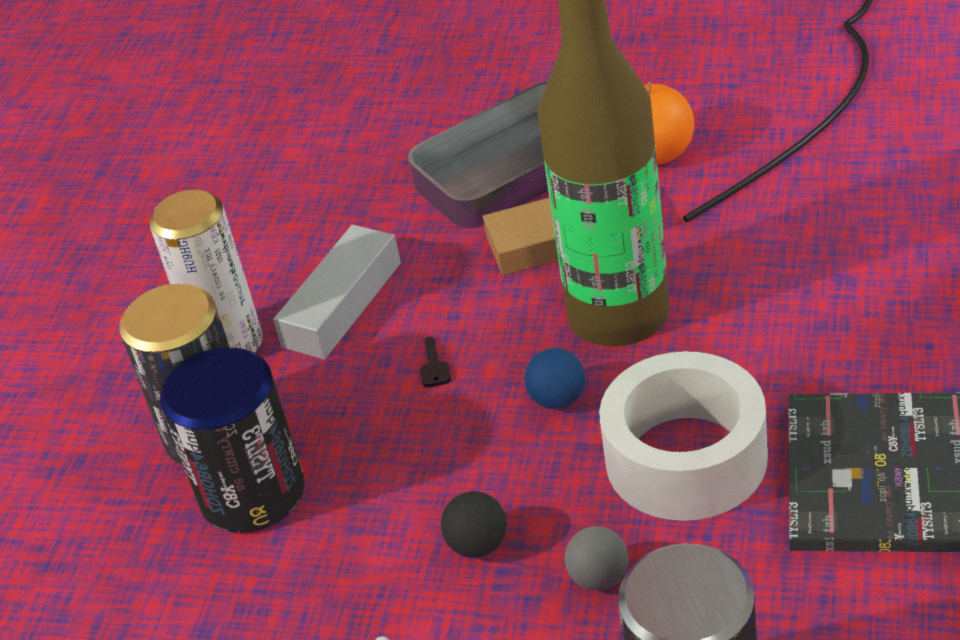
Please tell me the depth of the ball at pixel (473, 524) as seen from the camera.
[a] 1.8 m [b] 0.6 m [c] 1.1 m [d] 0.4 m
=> [c] 1.1 m
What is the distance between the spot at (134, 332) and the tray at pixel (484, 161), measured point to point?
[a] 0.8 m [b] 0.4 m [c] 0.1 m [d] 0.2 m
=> [b] 0.4 m
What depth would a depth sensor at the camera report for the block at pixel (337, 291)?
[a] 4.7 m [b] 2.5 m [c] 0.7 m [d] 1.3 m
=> [d] 1.3 m
